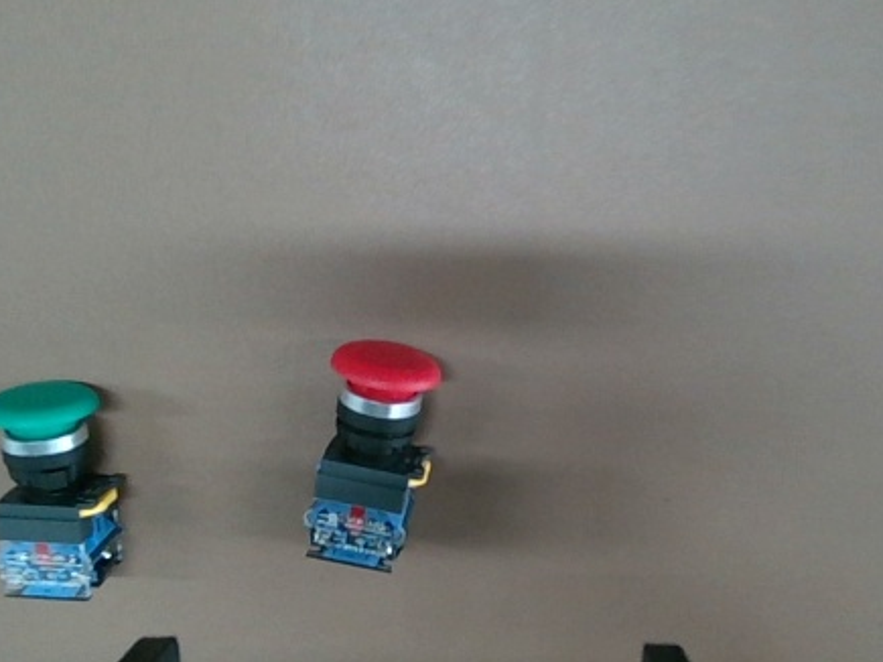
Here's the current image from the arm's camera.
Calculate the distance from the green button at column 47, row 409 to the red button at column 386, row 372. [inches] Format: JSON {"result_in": 4.8}
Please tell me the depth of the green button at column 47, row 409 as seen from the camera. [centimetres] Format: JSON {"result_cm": 27.8}
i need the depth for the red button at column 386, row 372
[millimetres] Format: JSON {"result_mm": 270}
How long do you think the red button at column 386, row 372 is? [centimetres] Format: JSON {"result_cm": 3.9}
